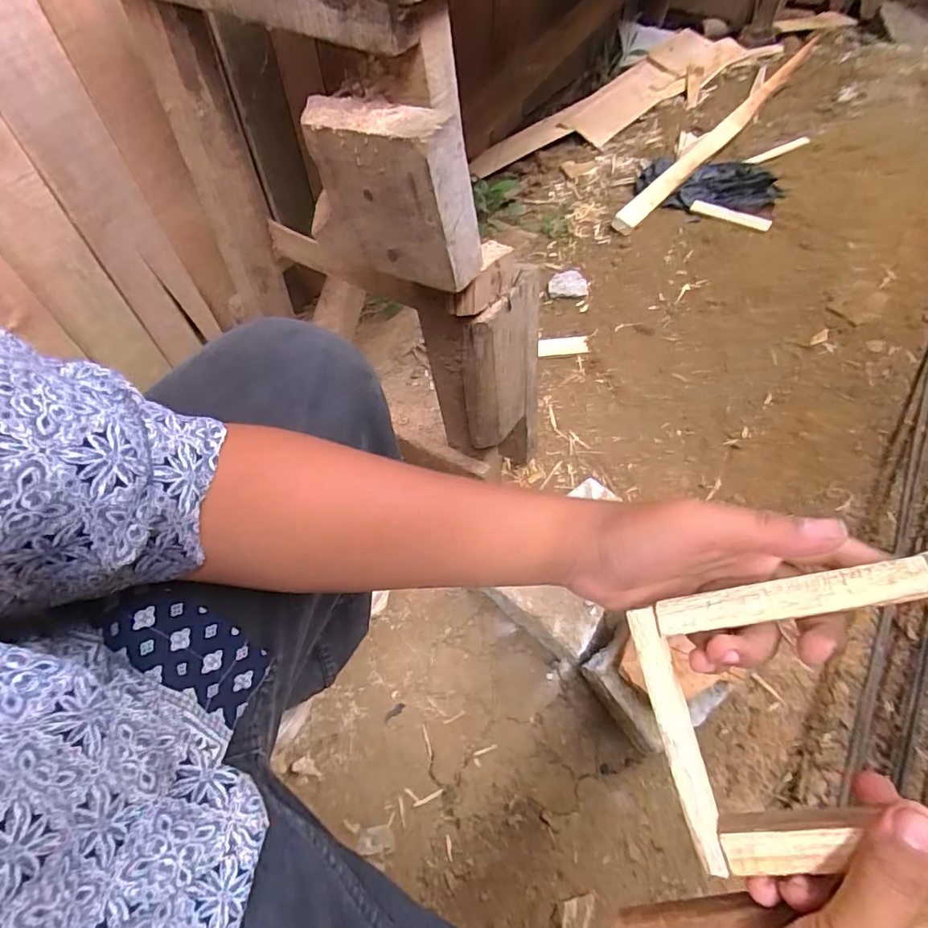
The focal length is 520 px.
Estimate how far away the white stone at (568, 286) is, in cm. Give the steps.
Opposite edges: (547, 285), (589, 285)
Physical size: about 8.1 cm
Size in pixels = 589 - 547 = 42 px
Depth = focal length * physical size / size in pixels = 520 * 8.1 / 42 = 100.3 cm
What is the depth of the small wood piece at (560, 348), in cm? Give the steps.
Opposite edges: (537, 349), (588, 345)
Physical size: about 9.3 cm
Size in pixels = sqrt((588 - 537)^2 + (349 - 345)^2) = 51 px
Depth = focal length * physical size / size in pixels = 520 * 9.3 / 51 = 94.8 cm
